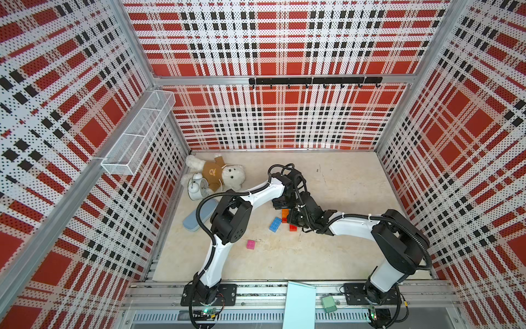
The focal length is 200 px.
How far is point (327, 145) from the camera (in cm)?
127.4
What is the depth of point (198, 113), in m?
1.073
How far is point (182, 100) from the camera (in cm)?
101.1
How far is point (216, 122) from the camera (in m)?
1.128
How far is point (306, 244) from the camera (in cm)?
87.9
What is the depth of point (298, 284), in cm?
73.8
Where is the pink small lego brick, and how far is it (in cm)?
(250, 243), 86.2 cm
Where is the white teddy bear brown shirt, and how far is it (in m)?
(219, 176), 1.027 m
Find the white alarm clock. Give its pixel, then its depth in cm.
(197, 188), 92.7 cm
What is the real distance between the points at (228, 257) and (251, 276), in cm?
12.6
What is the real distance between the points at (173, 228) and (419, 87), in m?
1.308
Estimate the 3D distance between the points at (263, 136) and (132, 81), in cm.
67.0
